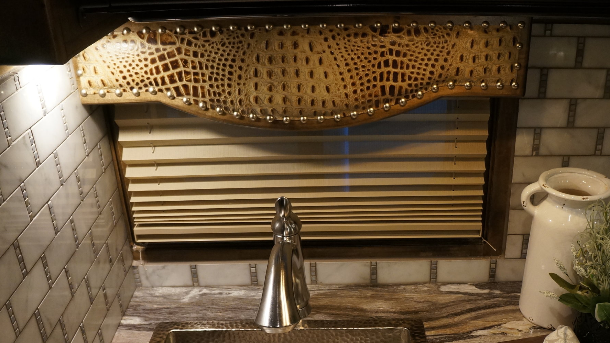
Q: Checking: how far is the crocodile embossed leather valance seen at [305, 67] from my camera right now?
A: 158.6 centimeters
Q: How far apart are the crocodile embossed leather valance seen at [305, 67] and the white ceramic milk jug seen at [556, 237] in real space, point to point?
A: 54.1 centimeters
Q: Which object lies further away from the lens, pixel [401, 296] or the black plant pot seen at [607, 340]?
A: pixel [401, 296]
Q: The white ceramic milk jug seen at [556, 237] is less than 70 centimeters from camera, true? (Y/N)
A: N
